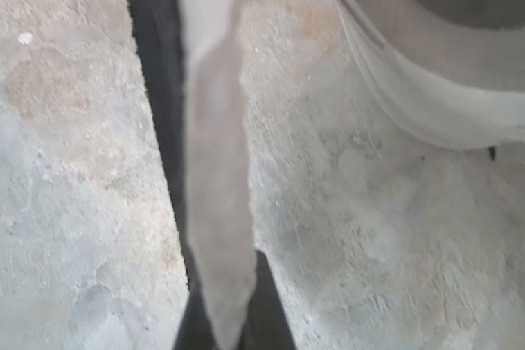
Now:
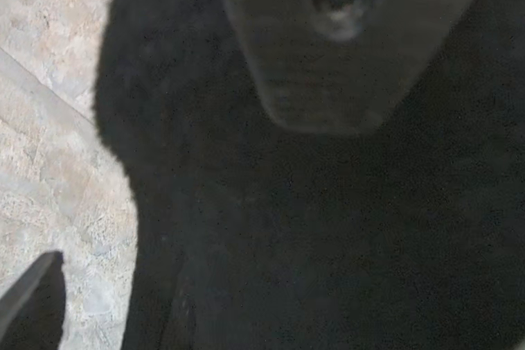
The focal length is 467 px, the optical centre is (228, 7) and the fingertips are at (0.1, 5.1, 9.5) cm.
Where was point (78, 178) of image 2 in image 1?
[116, 9]
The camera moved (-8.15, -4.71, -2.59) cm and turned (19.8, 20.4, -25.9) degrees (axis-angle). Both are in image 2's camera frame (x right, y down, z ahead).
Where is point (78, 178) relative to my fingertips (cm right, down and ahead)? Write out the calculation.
In image 1: (116, 9)
Lens distortion: small
With the camera's turn undone = (116, 9) rotated by (-19.8, -20.4, 25.9) degrees = (-119, 82)
Shift in x = -119 - 78 = -197 px
Pixels from centre = -119 - 228 = -347 px
Depth = (focal length * move right - pixels from centre * move ahead) / shift = (467 * (-8.15) - (-347) * (-2.59)) / (-197) = (-3806.05 - 898.73) / (-197) = -4704.78 / (-197) = 23.9 cm
Right of the camera: about -7.6 cm
Down from the camera: about 8.1 cm
From the fingertips = (right, down, depth) - fingertips = (-7.6, 8.1, 23.9) - (0.1, 5.1, 9.5) = (-7.7, 3.0, 14.4) cm
Between the fingers? no
